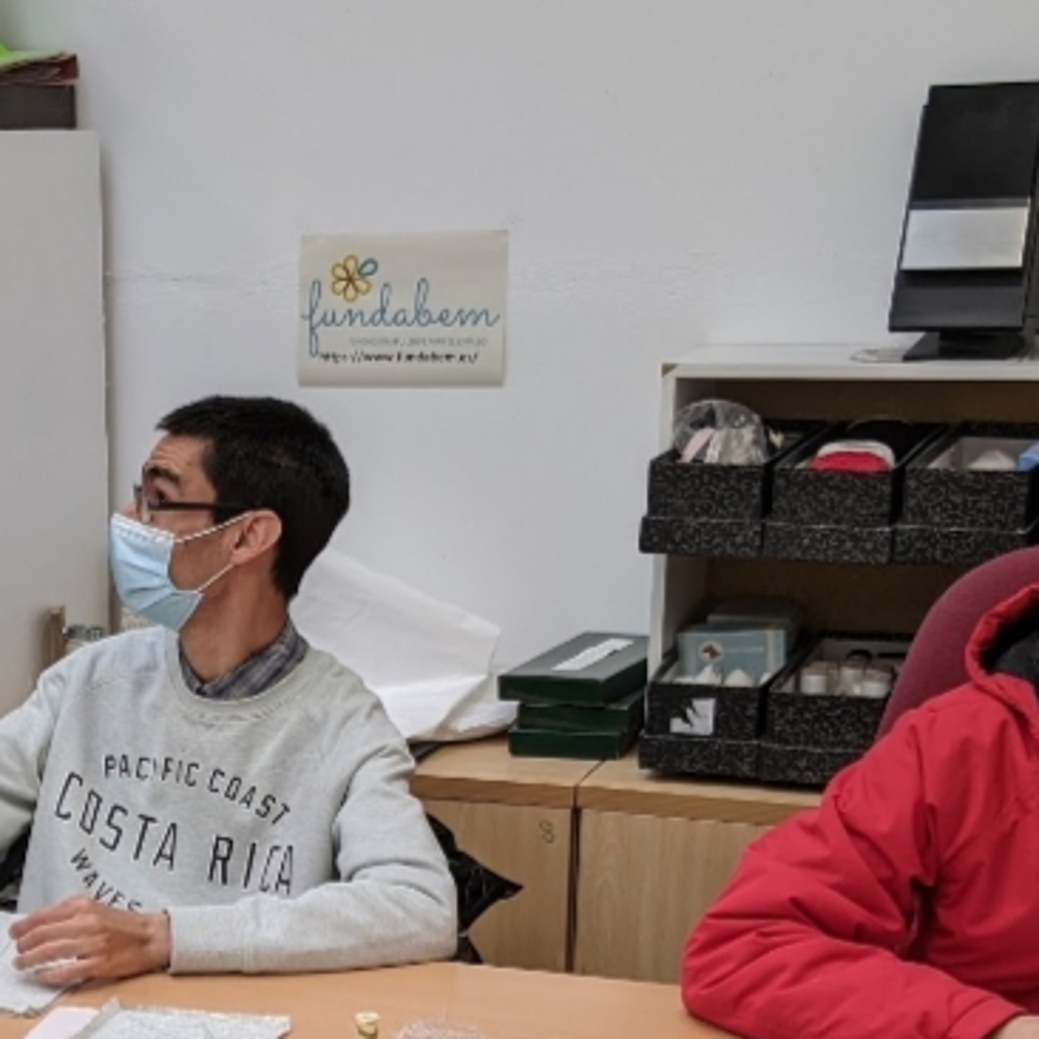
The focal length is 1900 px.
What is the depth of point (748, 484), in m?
2.79
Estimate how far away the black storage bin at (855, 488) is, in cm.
273.2
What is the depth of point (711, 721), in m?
2.84
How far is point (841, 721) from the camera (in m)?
2.78
